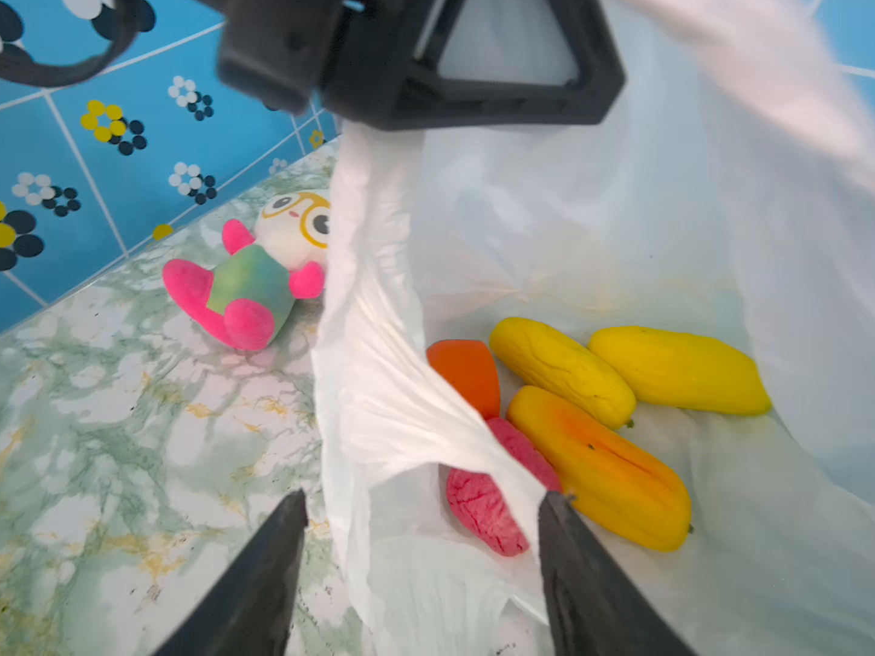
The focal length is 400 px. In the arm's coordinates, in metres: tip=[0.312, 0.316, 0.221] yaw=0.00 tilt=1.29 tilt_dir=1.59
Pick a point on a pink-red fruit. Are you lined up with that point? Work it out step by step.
Pink-red fruit: pixel (482, 508)
Going straight down, the gripper lands at: (439, 652)
Gap right in the image ≈ 0.030 m
Gap up in the image ≈ 0.056 m
Image right, in the arm's axes = (cos(yaw), sin(yaw)) = (cos(0.00), sin(0.00)) = (1.000, 0.000)
Image up, in the arm's axes = (-sin(yaw), cos(yaw)) = (0.000, 1.000)
Move = gap right × image right + gap up × image up = 0.030 × (1.000, 0.000) + 0.056 × (0.000, 1.000) = (0.030, 0.056) m
Goal = tip + move = (0.312, 0.316) + (0.030, 0.056) = (0.342, 0.372) m
Length of the move = √(0.030² + 0.056²) = 0.064 m
Lined up (within 0.02 m)? 0.064 ≥ 0.02, so no
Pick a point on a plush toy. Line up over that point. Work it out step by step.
Plush toy: pixel (247, 295)
Going straight down, the gripper lands at: (439, 652)
Gap right in the image ≈ -0.163 m
Gap up in the image ≈ 0.230 m
Image right, in the arm's axes = (cos(yaw), sin(yaw)) = (cos(0.00), sin(0.00)) = (1.000, 0.000)
Image up, in the arm's axes = (-sin(yaw), cos(yaw)) = (0.000, 1.000)
Move = gap right × image right + gap up × image up = -0.163 × (1.000, 0.000) + 0.230 × (0.000, 1.000) = (-0.163, 0.230) m
Goal = tip + move = (0.312, 0.316) + (-0.163, 0.230) = (0.149, 0.546) m
Length of the move = √((-0.163)² + 0.230²) = 0.282 m
Lined up before moving (within 0.02 m)? 0.282 ≥ 0.02, so no
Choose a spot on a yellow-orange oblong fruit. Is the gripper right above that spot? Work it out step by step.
Yellow-orange oblong fruit: pixel (601, 470)
Going straight down, the gripper lands at: (439, 652)
Gap right in the image ≈ 0.108 m
Gap up in the image ≈ 0.076 m
Image right, in the arm's axes = (cos(yaw), sin(yaw)) = (cos(0.00), sin(0.00)) = (1.000, 0.000)
Image up, in the arm's axes = (-sin(yaw), cos(yaw)) = (0.000, 1.000)
Move = gap right × image right + gap up × image up = 0.108 × (1.000, 0.000) + 0.076 × (0.000, 1.000) = (0.108, 0.076) m
Goal = tip + move = (0.312, 0.316) + (0.108, 0.076) = (0.420, 0.392) m
Length of the move = √(0.108² + 0.076²) = 0.132 m
Lined up (within 0.02 m)? 0.132 ≥ 0.02, so no
